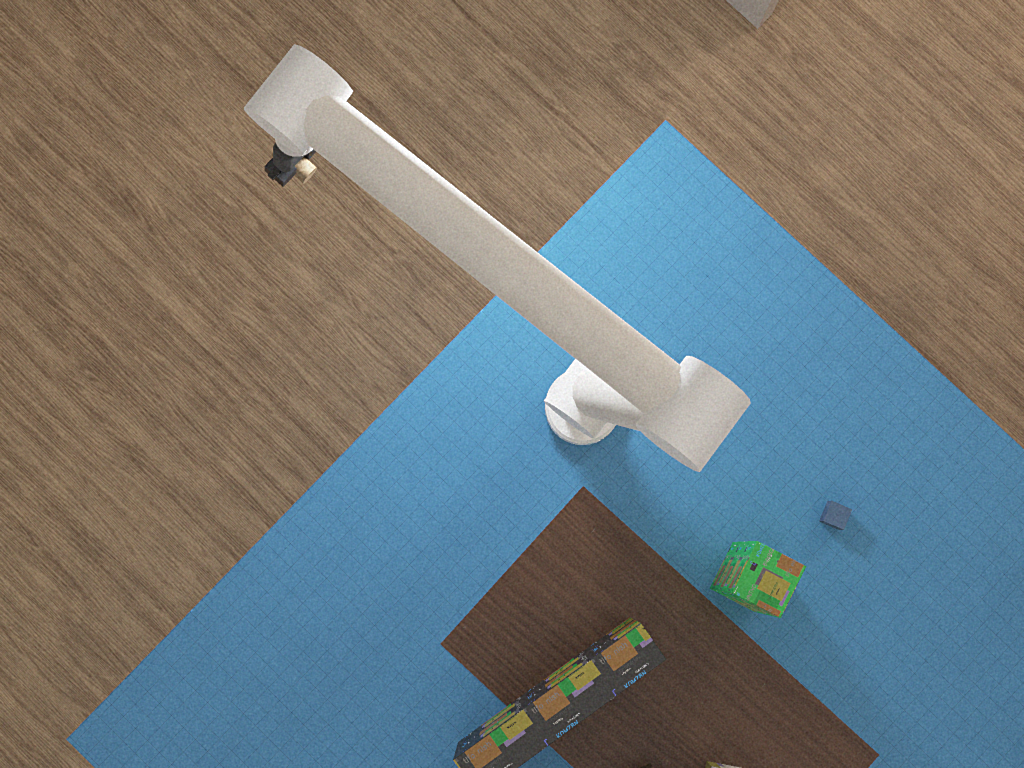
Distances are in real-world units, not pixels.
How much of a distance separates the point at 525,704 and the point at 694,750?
11.18 inches

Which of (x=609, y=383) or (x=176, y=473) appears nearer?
(x=609, y=383)

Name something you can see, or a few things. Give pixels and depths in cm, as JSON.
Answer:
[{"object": "block", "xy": [835, 515], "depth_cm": 202.7}]

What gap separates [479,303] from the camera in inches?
113.64

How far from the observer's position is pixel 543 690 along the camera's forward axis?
1.894 meters

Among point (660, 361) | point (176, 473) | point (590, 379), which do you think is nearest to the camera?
point (660, 361)

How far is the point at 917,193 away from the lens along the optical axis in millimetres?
2910

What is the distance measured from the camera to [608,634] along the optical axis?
2.012 metres

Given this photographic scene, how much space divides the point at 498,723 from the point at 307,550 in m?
0.370

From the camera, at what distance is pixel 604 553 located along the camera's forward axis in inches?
80.73

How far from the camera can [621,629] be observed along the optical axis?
76.96 inches

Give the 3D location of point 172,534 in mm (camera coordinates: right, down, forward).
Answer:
(-644, 286, 2837)

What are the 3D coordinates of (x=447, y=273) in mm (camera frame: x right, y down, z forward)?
(-125, -214, 2893)

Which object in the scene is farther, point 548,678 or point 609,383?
point 548,678

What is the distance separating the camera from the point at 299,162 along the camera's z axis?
5.918 feet

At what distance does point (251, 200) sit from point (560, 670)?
1310 mm

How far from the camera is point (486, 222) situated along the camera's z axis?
1.516 m

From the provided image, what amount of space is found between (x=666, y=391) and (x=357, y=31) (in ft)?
5.593
